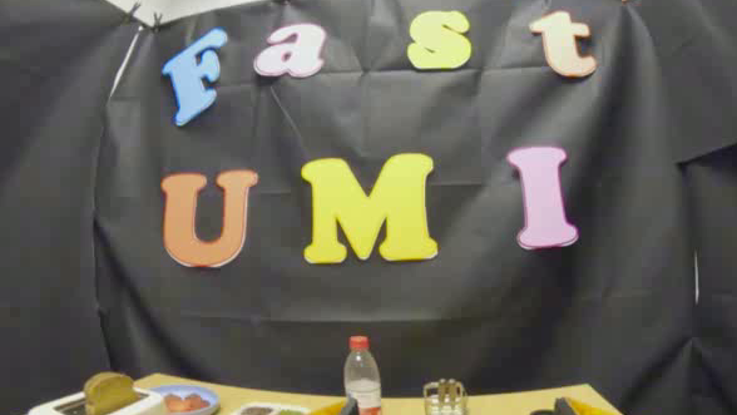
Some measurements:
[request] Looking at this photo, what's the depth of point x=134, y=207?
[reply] The depth is 110.3 cm.
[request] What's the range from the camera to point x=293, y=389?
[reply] Its depth is about 99.5 cm.
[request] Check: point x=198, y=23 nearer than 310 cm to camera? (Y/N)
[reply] Y
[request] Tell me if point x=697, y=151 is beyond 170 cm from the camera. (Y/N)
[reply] N
